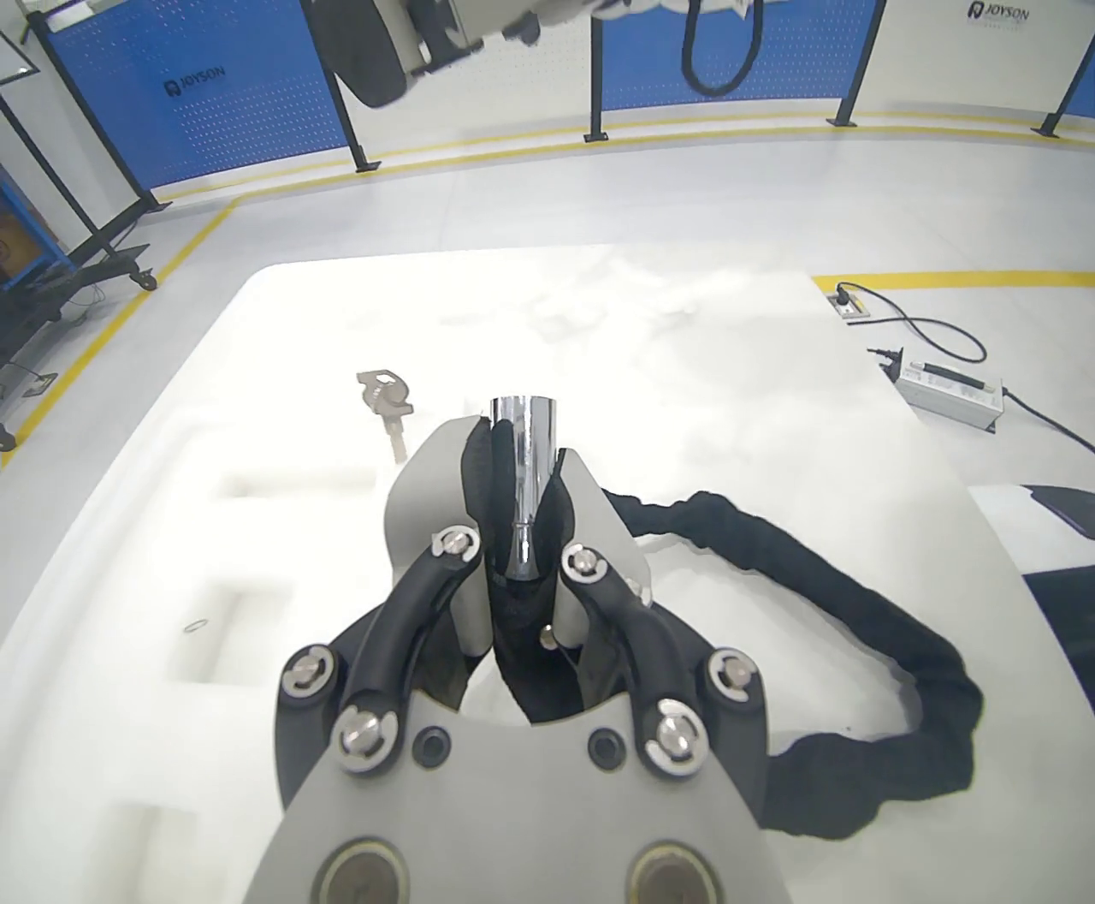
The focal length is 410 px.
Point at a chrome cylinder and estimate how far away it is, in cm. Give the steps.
Pixel: (523, 422)
Endpoints: (522, 395), (526, 579)
Span in pixels = sqrt((526 - 522)^2 + (579 - 395)^2) = 184 px
Actual span: about 5.6 cm
Depth = focal length * actual span / span in pixels = 410 * 5.6 / 184 = 12.5 cm
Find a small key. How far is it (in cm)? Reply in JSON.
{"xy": [386, 394], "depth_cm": 21.6}
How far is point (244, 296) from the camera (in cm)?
43.9
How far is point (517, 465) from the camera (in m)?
0.126
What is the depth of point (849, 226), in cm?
154.4
